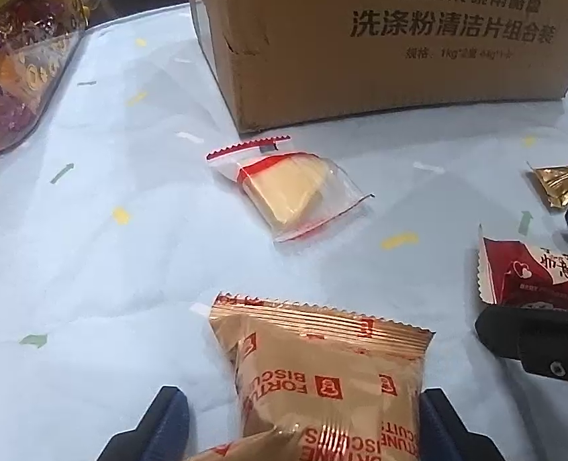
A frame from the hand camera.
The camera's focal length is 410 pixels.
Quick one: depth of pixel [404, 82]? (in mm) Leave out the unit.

196

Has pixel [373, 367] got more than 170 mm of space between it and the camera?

nope

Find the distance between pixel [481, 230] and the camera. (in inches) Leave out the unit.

5.9

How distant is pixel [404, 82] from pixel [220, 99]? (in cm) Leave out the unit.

9.9

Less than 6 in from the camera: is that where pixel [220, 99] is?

nope

